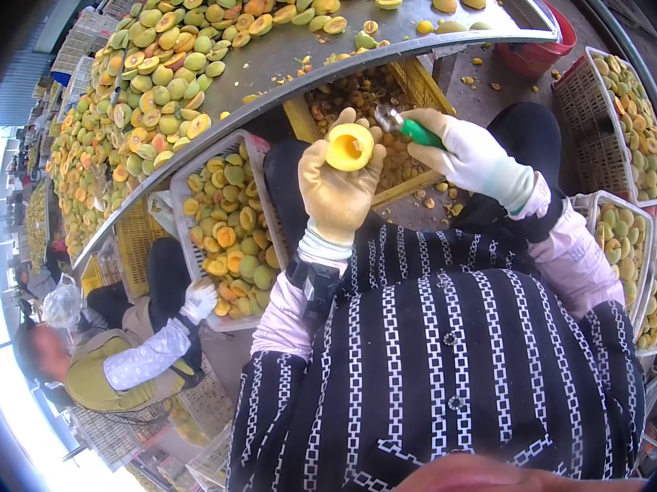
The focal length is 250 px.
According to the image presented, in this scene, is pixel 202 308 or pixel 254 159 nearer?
pixel 254 159

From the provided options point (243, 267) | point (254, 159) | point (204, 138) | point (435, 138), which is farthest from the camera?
point (243, 267)

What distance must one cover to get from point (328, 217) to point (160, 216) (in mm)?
803

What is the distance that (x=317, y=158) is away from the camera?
0.867 feet

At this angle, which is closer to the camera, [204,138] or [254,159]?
[204,138]

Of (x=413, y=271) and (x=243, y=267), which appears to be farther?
(x=243, y=267)

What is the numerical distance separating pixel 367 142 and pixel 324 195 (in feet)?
0.256

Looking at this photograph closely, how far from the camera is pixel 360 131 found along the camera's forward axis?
264mm

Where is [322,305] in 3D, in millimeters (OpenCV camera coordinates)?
(-7, 65, 270)

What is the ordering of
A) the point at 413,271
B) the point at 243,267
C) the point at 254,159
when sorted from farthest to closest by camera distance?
the point at 243,267
the point at 254,159
the point at 413,271

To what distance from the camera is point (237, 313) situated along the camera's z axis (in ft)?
2.477

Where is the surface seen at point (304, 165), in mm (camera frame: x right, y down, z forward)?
(-27, -88, 264)

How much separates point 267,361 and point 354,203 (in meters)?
0.212

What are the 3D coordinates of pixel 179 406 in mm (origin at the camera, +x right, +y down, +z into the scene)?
(-818, 854, 974)

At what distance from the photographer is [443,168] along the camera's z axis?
8.95 inches

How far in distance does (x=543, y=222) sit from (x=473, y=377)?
169 millimetres

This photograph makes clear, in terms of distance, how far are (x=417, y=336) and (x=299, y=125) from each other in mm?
555

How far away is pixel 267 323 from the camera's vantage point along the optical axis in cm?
30.8

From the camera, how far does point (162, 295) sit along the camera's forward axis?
0.675 m

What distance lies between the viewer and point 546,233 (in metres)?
0.186

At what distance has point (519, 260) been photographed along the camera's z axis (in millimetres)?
301

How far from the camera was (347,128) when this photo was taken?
263 mm

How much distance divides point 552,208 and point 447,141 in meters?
0.131
